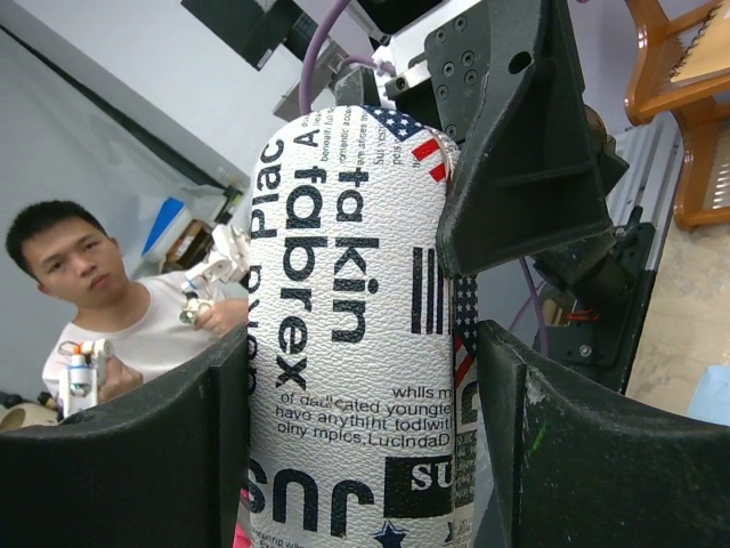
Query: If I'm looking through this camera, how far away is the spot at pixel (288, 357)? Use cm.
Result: 11.5 cm
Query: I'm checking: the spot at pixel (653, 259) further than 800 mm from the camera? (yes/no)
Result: No
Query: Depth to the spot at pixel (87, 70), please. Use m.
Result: 3.266 m
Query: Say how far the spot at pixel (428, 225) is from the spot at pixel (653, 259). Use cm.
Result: 52.4 cm
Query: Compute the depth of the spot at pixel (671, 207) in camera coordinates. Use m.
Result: 0.560 m
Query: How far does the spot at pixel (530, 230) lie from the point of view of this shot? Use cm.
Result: 14.9 cm
